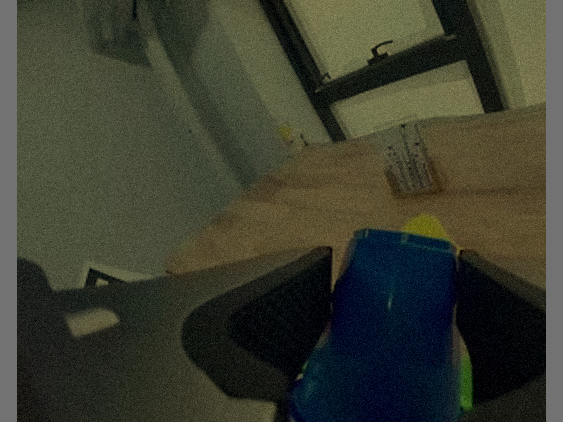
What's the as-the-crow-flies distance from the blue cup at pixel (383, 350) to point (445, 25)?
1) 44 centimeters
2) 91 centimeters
2)

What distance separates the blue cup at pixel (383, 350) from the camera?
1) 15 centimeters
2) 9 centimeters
2)

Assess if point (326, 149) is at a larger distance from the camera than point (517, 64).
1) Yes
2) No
1)

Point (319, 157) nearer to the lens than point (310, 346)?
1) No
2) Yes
1)

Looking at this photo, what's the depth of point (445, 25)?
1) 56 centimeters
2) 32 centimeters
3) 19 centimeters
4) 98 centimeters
1)

